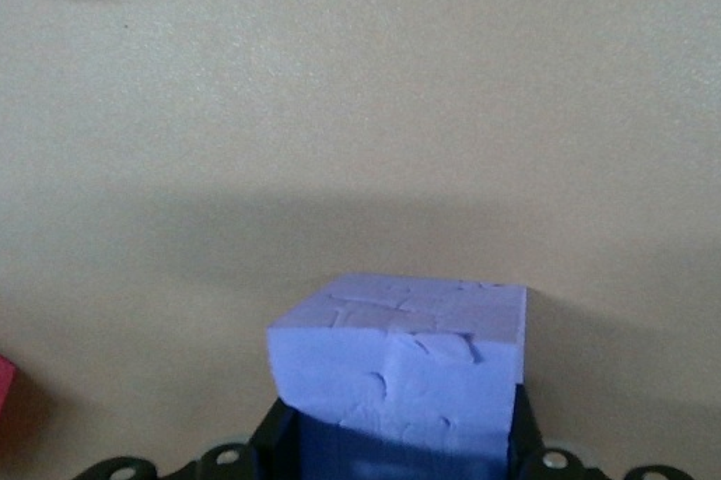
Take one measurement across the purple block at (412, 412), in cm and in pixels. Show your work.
Real size ≈ 5.2 cm
Edges: (303, 412), (511, 412)
Apparent size = 511 - 303 = 208 px
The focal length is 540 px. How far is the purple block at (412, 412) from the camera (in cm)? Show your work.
Depth = focal length * real size / apparent size = 540 * 5.2 / 208 = 13.5 cm
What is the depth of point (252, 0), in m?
0.184
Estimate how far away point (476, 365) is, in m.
0.123
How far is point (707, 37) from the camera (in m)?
0.158
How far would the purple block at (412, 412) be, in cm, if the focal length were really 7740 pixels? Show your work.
Depth = focal length * real size / apparent size = 7740 * 5.2 / 208 = 193.5 cm
